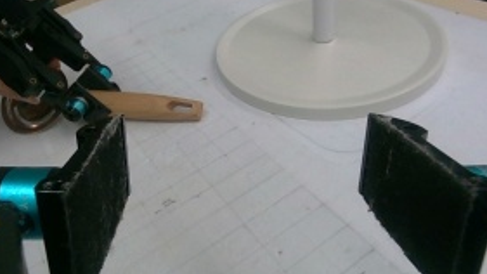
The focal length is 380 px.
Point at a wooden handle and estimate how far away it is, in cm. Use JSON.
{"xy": [142, 106], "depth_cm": 32.3}
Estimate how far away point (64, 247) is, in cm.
7.0
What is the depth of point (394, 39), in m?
0.336
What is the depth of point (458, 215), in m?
0.070
